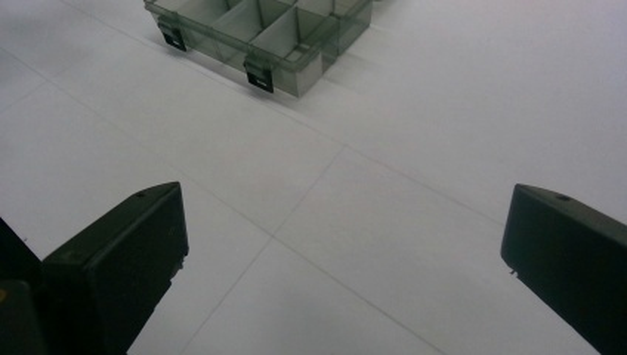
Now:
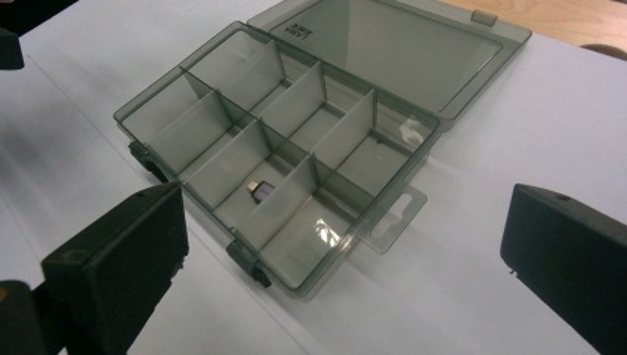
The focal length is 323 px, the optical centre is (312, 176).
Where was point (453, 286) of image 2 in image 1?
[390, 83]
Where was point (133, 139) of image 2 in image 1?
[163, 12]
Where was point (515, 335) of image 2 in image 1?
[427, 99]
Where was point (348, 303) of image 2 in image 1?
[325, 98]
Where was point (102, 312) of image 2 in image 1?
on the gripper
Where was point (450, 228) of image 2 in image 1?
[387, 57]
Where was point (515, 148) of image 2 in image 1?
[425, 16]
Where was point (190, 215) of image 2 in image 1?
[205, 69]
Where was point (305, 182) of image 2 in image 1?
[290, 31]
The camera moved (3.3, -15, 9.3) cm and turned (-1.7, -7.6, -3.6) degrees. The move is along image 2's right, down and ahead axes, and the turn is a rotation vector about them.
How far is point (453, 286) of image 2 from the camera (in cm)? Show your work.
Same point in image 1: (390, 83)
Lens distortion: small
Without the rotation = (390, 83) rotated by (1.7, 7.6, 3.6) degrees = (444, 75)
Shift in y = 75 - 286 = -211 px
Pixels from centre = 75 - 176 = -101 px
Depth = (focal length * move down - pixels from centre * move ahead) / shift = (323 * (-15) - (-101) * 9.3) / (-211) = (-4845 - (-939.3)) / (-211) = -3905.7 / (-211) = 18.5 cm
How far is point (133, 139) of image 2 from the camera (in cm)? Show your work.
Same point in image 1: (163, 12)
Lens distortion: small
Without the rotation = (163, 12) rotated by (1.7, 7.6, 3.6) degrees = (221, 1)
Shift in y = 1 - 139 = -138 px
Pixels from centre = 1 - 176 = -175 px
Depth = (focal length * move down - pixels from centre * move ahead) / shift = (323 * (-15) - (-175) * 9.3) / (-138) = (-4845 - (-1627.5)) / (-138) = -3217.5 / (-138) = 23.3 cm
